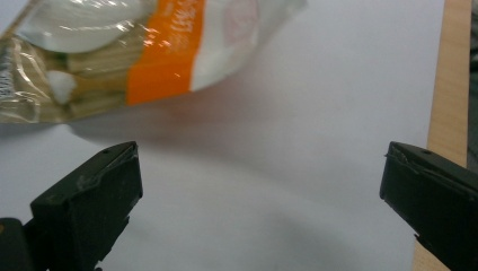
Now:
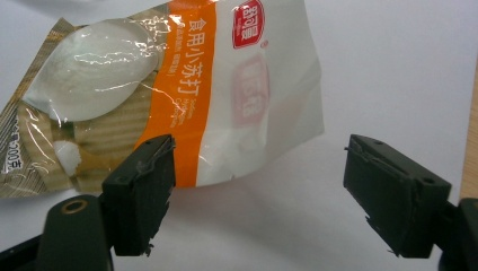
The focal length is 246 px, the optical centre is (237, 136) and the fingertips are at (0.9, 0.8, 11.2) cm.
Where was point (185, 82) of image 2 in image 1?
[178, 23]
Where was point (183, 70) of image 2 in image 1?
[176, 14]
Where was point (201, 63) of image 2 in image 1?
[192, 7]
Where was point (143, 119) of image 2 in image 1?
[138, 50]
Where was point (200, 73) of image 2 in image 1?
[192, 15]
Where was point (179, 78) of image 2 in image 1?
[172, 20]
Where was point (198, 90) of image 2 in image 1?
[192, 28]
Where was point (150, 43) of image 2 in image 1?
out of view
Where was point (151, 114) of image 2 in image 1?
[146, 47]
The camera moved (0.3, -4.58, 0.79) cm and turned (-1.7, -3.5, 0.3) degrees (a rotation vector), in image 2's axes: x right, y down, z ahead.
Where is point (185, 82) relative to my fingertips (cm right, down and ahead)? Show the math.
In image 1: (178, 23)
Lens distortion: small
With the camera's turn undone = (178, 23) rotated by (1.7, 3.5, -0.3) degrees = (192, 16)
Shift in y = 16 − 82 = -66 px
Pixels from centre = 16 − 136 = -120 px
Depth = (focal length × move down − pixels from centre × move ahead) / shift = (246 × (-4.58) − (-120) × 0.79) / (-66) = (-1126.68 − (-94.8)) / (-66) = -1031.88 / (-66) = 15.6 cm
Right of the camera = (x − centre x) × depth / focal length = (185 − 237) × 15.6 / 246 = -3.3 cm
Down from the camera = (y − centre y) × depth / focal length = (82 − 136) × 15.6 / 246 = -3.4 cm
Offset = (right, down, depth) − fingertips = (-3.3, -3.4, 15.6) − (0.9, 0.8, 11.2) = (-4.2, -4.2, 4.4) cm
Would closing now pinch that exact spot? no
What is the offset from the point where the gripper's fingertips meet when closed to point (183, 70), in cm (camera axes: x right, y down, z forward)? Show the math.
In image 1: (176, 14)
Lens distortion: small
With the camera's turn undone = (176, 14) rotated by (1.7, 3.5, -0.3) degrees = (190, 7)
Shift in y = 7 − 70 = -63 px
Pixels from centre = 7 − 136 = -129 px
Depth = (focal length × move down − pixels from centre × move ahead) / shift = (246 × (-4.58) − (-129) × 0.79) / (-63) = (-1126.68 − (-101.91)) / (-63) = -1024.77 / (-63) = 16.3 cm
Right of the camera = (x − centre x) × depth / focal length = (183 − 237) × 16.3 / 246 = -3.6 cm
Down from the camera = (y − centre y) × depth / focal length = (70 − 136) × 16.3 / 246 = -4.4 cm
Offset = (right, down, depth) − fingertips = (-3.6, -4.4, 16.3) − (0.9, 0.8, 11.2) = (-4.5, -5.2, 5.1) cm
Would closing now pinch that exact spot? no
